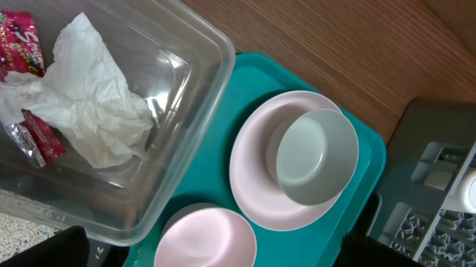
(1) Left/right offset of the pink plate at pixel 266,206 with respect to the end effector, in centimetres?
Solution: Right by 6.9 cm.
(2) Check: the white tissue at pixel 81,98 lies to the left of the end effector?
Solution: Yep.
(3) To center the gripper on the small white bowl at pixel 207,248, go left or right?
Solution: Left.
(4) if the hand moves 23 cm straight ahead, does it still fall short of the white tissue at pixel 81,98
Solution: Nope.
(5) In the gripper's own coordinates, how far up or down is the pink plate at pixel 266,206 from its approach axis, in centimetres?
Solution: Down by 15.7 cm.
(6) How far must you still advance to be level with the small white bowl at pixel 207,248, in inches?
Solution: About 7.0 in.
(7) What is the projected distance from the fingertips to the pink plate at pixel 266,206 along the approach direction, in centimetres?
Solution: About 21.6 cm.
